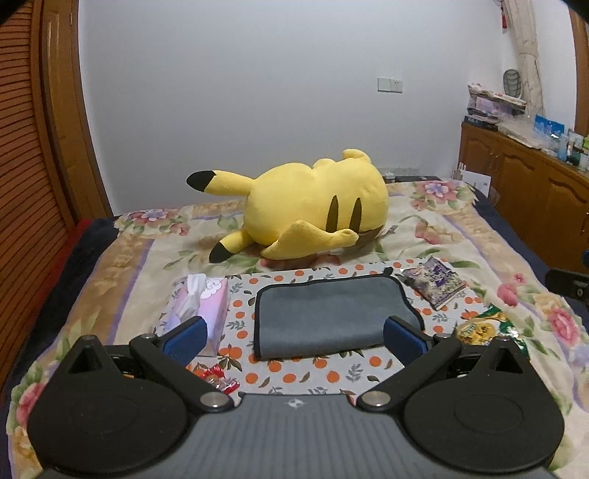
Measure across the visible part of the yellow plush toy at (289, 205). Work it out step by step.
Actual size ≈ 24.5 cm
Edge pixels: (283, 164), (297, 259)
Apparent size = √((297 − 283)² + (259 − 164)²) = 96 px
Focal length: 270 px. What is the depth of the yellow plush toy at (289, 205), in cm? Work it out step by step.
Distance = focal length × actual size ÷ apparent size = 270 × 24.5 ÷ 96 = 68.9 cm
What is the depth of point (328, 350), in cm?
44.2
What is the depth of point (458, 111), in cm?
149.5
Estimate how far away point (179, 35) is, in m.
1.116
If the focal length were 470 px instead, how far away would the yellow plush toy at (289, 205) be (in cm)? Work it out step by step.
Distance = focal length × actual size ÷ apparent size = 470 × 24.5 ÷ 96 = 119.9 cm
